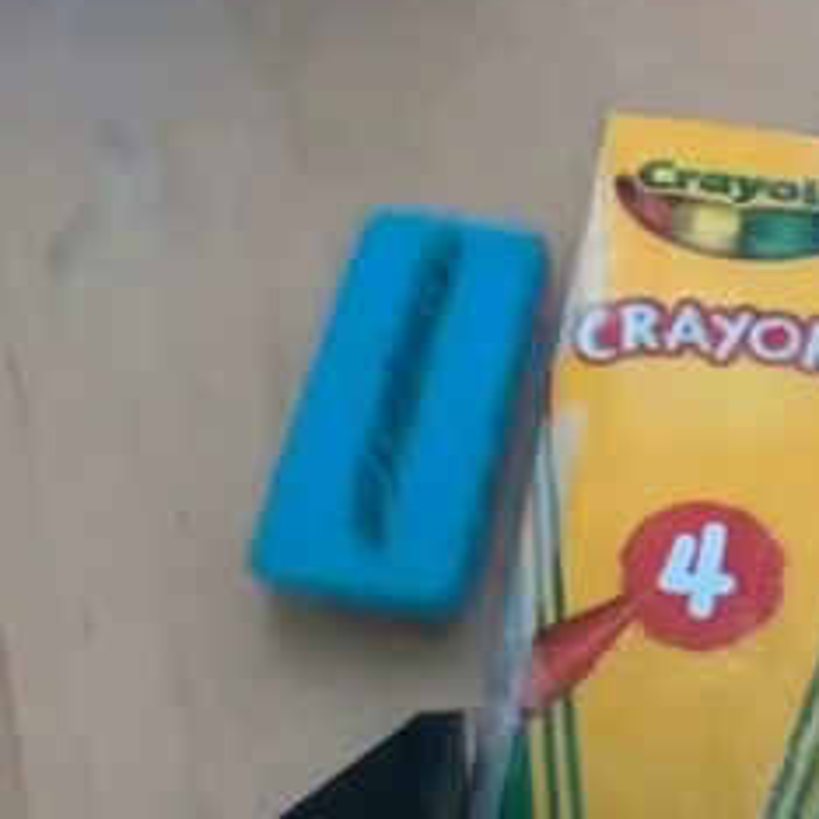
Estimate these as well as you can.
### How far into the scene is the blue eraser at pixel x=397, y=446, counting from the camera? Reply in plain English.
The depth is 11.7 centimetres.

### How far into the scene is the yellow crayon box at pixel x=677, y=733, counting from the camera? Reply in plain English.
The depth is 9.6 centimetres.

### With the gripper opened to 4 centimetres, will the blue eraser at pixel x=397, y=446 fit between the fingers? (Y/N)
Y

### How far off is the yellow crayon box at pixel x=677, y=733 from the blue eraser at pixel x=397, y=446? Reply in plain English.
They're about 4.3 centimetres apart.

